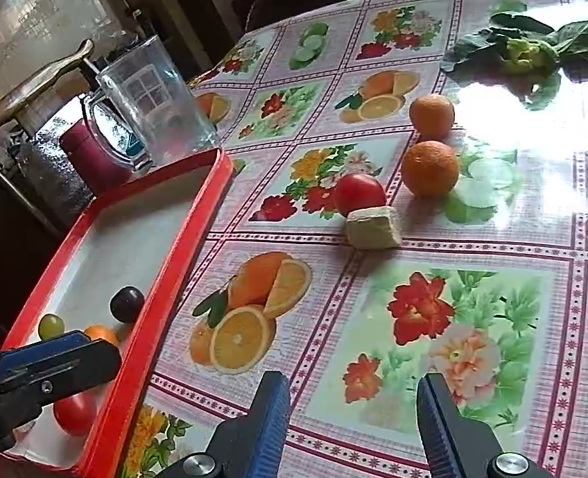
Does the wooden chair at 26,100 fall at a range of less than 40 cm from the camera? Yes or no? No.
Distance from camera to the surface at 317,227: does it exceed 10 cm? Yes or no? Yes.
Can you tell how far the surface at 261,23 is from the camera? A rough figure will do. 182 cm.
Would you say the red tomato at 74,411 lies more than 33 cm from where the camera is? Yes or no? No.
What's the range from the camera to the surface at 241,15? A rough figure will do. 184 cm.
